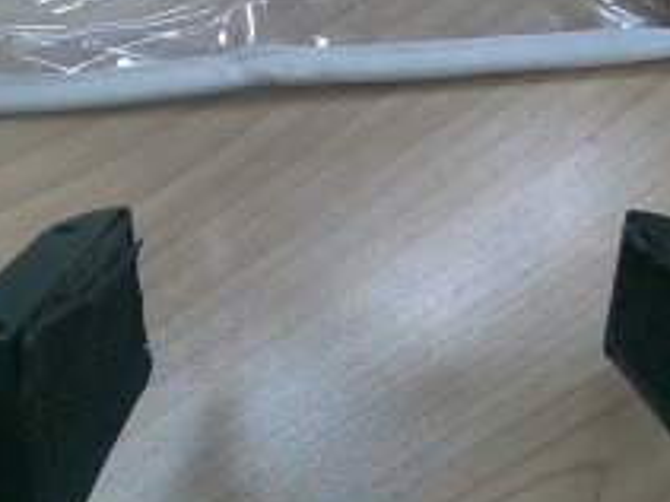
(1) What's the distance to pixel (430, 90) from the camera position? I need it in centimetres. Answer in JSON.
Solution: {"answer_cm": 17}
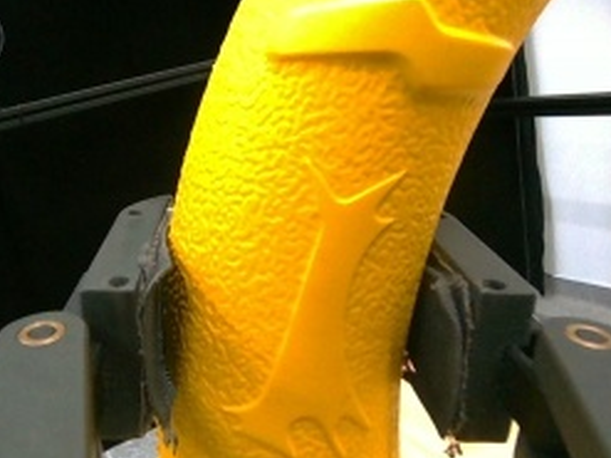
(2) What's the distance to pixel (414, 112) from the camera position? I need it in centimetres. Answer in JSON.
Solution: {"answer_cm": 7}
